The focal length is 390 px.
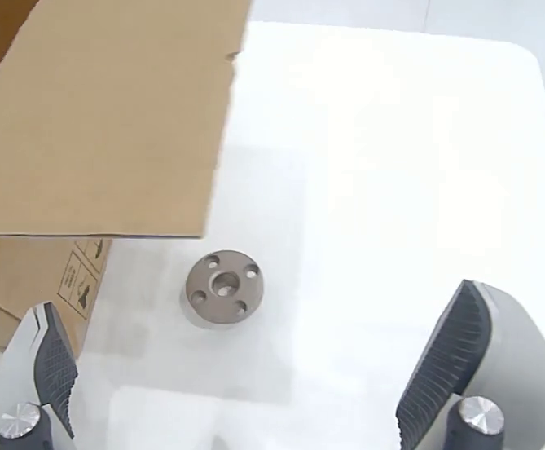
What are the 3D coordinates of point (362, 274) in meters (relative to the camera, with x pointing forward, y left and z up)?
(0.308, -0.069, -0.042)

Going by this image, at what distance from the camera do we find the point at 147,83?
0.584ft

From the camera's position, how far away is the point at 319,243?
323 millimetres

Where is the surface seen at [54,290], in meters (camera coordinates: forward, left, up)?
(0.252, 0.143, -0.046)

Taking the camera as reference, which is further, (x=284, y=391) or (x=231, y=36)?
(x=284, y=391)

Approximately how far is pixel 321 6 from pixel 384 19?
242 millimetres

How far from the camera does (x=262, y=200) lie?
0.35 m

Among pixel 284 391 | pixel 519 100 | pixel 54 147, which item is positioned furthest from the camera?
pixel 519 100

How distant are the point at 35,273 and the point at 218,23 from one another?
0.579ft

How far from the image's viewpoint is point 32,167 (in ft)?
0.52

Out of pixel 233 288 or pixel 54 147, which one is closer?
pixel 54 147

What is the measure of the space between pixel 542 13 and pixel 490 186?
1.64 metres

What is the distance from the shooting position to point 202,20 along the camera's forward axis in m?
0.20

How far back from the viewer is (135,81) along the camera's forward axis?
7.07 inches

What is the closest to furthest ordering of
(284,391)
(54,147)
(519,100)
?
(54,147) → (284,391) → (519,100)

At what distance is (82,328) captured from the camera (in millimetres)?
283

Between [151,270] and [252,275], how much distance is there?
0.09 m

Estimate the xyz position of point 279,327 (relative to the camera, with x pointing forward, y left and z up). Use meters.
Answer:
(0.288, -0.005, -0.079)

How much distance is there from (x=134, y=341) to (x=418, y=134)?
304 millimetres

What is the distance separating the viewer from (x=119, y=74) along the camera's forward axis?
0.599 ft

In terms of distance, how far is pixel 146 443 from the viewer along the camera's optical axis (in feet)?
0.82

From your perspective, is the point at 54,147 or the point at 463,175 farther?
the point at 463,175

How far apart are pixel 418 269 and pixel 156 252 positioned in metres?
0.21
